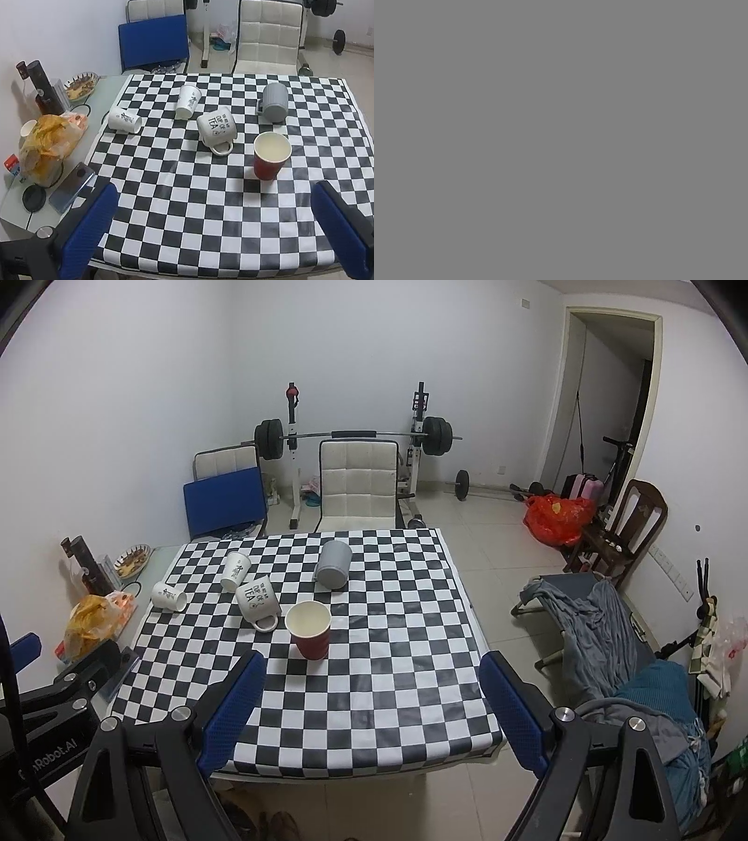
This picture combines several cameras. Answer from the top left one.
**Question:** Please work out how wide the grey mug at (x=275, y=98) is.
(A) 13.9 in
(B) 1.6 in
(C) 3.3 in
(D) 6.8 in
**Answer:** C

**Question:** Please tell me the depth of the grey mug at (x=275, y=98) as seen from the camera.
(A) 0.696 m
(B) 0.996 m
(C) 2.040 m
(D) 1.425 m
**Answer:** A

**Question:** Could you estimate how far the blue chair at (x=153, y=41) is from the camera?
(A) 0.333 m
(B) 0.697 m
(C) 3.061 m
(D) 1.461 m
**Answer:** D

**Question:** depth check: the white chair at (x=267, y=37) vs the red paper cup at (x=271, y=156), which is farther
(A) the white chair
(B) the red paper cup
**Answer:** A

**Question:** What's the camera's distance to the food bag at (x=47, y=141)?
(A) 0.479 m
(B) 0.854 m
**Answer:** A

